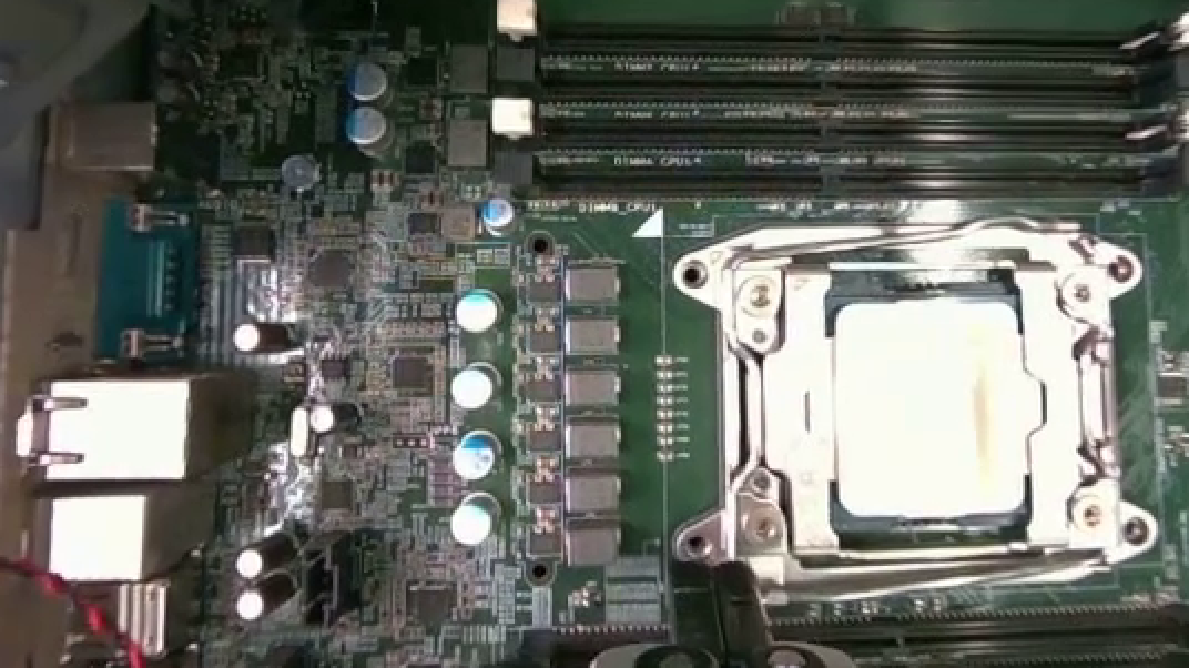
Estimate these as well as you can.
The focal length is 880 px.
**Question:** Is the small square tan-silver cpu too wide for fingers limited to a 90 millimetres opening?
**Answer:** No.

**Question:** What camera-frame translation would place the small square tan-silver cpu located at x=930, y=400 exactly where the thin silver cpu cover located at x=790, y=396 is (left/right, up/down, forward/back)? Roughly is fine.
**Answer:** 28 millimetres to the left, then 1 millimetre up, then 0 millimetres forward.

